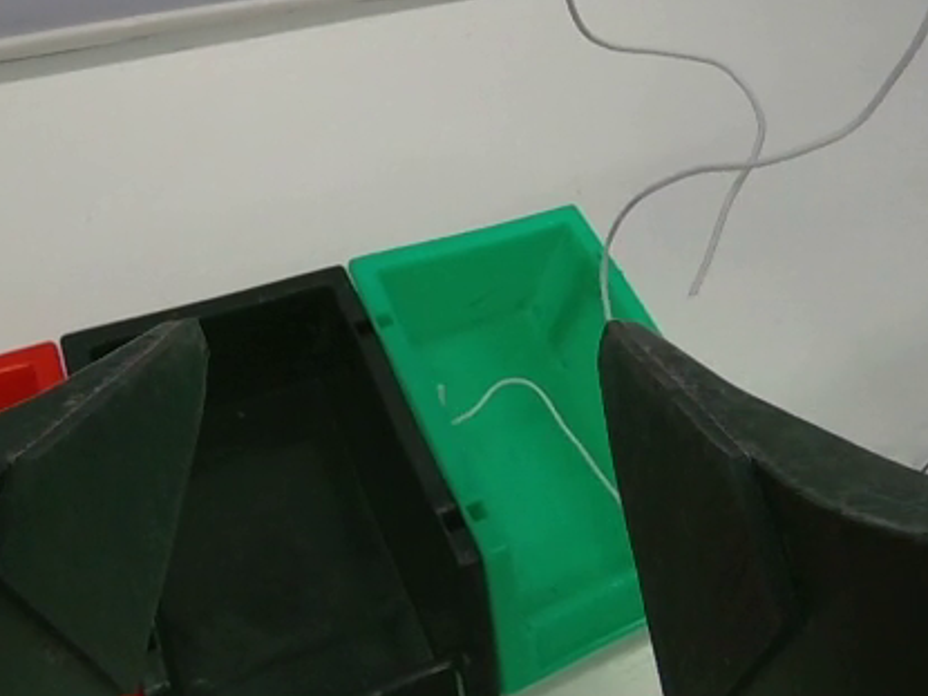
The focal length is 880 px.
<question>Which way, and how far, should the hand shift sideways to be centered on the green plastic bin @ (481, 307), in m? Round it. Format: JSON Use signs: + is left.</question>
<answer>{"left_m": -0.03}</answer>
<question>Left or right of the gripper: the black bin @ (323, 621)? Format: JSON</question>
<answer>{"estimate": "left"}</answer>
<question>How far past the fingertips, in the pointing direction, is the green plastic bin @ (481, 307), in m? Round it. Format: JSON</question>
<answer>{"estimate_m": 0.17}</answer>
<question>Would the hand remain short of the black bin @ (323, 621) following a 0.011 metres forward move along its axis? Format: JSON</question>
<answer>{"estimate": true}</answer>
